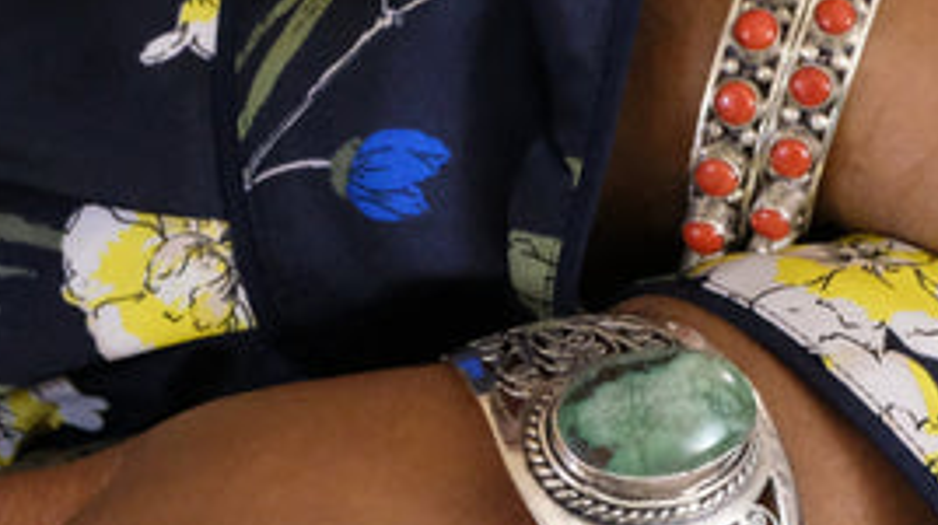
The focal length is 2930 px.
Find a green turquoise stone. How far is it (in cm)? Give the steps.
Pixel: (656, 414)
Edges: (554, 421), (754, 407)
Apparent size = sqrt((754 - 554)^2 + (421 - 407)^2) = 200 px
Physical size: about 2.7 cm
Depth = focal length * physical size / apparent size = 2930 * 2.7 / 200 = 39.6 cm
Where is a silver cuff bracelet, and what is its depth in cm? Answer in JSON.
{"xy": [659, 519], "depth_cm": 39.3}
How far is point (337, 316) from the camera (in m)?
0.459
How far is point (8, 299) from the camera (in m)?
0.453
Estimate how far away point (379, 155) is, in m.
0.447
